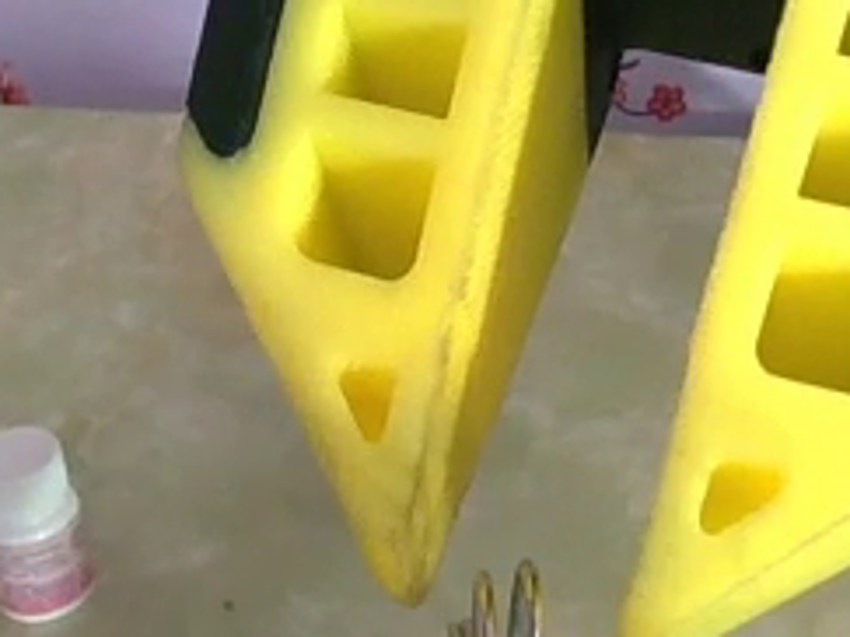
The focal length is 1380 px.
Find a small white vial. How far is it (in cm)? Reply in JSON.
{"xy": [19, 467], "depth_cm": 37.5}
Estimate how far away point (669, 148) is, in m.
0.662
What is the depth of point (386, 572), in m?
0.107
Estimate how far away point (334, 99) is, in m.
0.110
